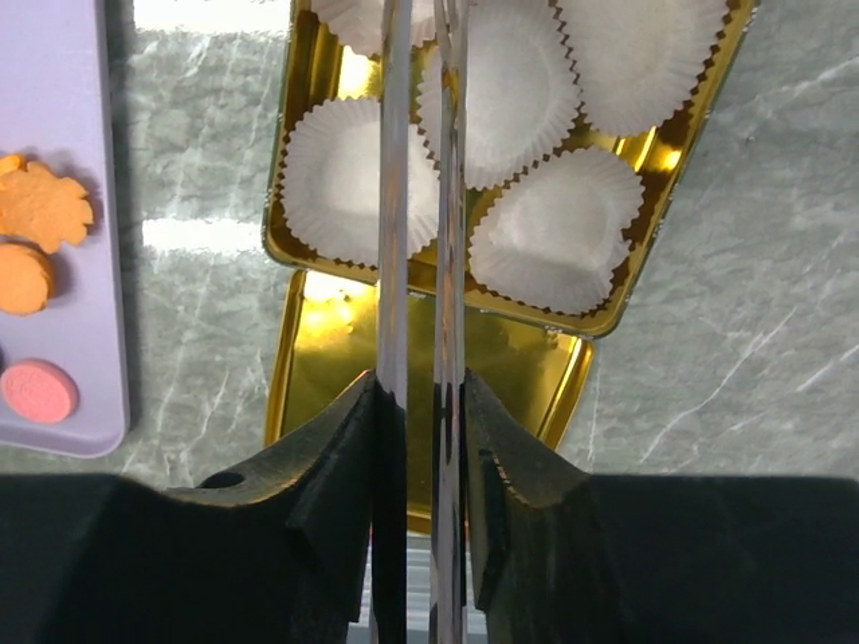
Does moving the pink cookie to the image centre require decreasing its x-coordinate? no
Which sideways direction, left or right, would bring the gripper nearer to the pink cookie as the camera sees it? left
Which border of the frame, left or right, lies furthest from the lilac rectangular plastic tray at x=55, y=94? right
